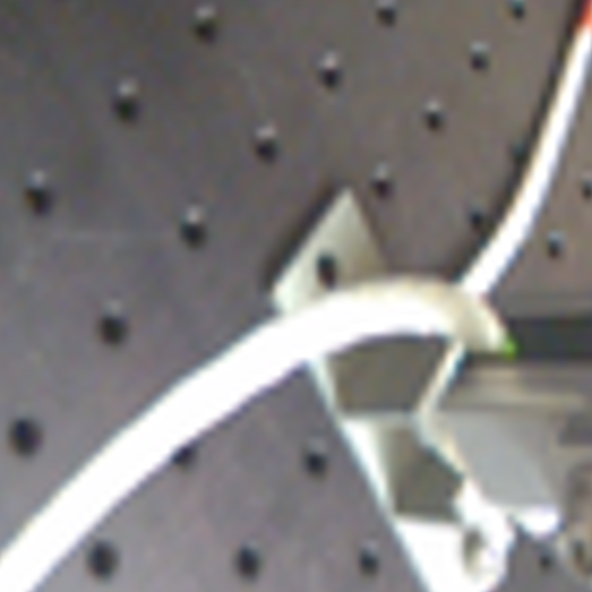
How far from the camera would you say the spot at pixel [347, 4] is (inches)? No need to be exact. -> about 9 in
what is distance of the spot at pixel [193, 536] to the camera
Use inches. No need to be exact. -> about 7 in
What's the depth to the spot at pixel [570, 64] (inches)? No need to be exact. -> about 11 in
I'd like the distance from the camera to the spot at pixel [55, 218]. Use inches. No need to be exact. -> about 7 in
